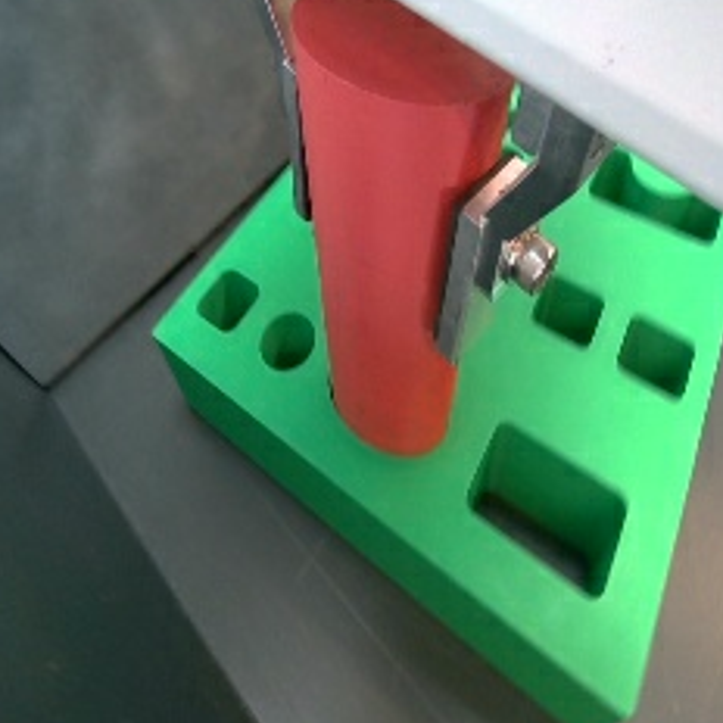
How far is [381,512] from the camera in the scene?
18.9 centimetres

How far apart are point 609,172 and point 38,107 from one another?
33.6 centimetres

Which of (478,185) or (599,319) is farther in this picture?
(599,319)

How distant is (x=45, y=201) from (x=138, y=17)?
10.8 centimetres

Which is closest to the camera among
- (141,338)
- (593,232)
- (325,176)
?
(325,176)

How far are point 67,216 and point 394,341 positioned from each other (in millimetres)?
237

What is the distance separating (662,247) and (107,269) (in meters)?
0.312

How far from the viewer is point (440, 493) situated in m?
0.190

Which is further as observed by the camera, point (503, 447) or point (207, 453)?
point (207, 453)

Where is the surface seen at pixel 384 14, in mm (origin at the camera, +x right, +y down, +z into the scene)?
(6, -66, 122)

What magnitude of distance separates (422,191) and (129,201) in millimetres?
253

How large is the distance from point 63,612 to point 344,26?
16.2 cm

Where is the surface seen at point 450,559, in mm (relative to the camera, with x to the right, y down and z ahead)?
(32, 54, 179)

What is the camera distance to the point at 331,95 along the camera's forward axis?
0.367 feet

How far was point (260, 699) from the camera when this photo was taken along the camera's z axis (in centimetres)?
20.6

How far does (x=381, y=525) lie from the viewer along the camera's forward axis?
0.189m

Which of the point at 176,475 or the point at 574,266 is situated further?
the point at 176,475

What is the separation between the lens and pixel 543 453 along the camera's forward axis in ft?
0.657

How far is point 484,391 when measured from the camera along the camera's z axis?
0.686ft

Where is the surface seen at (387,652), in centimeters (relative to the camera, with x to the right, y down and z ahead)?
(1.1, 9.4, 21.1)

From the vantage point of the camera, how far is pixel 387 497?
191 mm

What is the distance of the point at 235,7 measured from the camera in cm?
34.2

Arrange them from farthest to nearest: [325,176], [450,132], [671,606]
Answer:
[671,606]
[325,176]
[450,132]
